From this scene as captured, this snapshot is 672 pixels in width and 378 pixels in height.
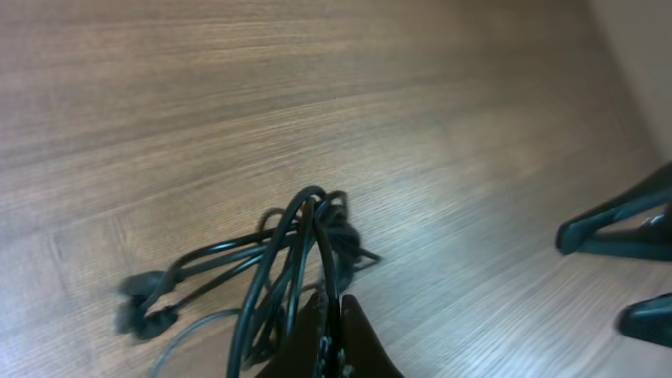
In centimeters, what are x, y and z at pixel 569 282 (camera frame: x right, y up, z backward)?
(30.3, -12.1, -43.8)

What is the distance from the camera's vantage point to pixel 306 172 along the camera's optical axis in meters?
0.31

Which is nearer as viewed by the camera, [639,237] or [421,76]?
[639,237]

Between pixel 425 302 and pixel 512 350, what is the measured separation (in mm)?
127

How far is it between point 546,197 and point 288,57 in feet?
1.26

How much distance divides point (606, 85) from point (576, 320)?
1.550 feet

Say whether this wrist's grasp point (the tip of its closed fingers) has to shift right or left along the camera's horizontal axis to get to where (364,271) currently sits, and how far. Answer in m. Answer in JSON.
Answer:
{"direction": "right", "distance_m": 0.026}

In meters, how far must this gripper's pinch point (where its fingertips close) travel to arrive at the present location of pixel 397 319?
0.24

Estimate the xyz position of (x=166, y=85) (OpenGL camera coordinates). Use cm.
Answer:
(-13.6, 8.3, -27.0)

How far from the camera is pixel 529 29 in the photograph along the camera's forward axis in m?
0.56

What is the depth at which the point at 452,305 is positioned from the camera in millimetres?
343

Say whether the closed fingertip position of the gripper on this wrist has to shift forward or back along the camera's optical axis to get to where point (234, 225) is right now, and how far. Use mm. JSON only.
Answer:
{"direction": "forward", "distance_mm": 171}

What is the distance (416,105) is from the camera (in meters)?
0.39

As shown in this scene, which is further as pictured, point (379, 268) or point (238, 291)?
point (379, 268)

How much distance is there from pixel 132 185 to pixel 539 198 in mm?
468

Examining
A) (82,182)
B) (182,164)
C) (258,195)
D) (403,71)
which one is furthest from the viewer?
(403,71)

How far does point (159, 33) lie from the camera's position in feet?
0.91

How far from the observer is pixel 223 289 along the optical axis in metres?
0.25

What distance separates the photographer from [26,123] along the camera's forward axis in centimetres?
22.3

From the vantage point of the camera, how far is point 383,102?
1.218ft

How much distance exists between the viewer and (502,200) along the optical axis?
1.372 ft

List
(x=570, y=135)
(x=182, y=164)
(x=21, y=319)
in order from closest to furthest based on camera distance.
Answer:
(x=21, y=319), (x=182, y=164), (x=570, y=135)

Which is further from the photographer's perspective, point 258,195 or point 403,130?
point 403,130

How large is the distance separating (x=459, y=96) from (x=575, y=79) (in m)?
0.32

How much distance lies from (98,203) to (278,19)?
233mm

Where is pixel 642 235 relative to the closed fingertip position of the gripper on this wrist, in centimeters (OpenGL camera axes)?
(15.6, 1.0, -7.6)

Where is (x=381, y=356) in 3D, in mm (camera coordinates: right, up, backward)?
(8, -30, -60)
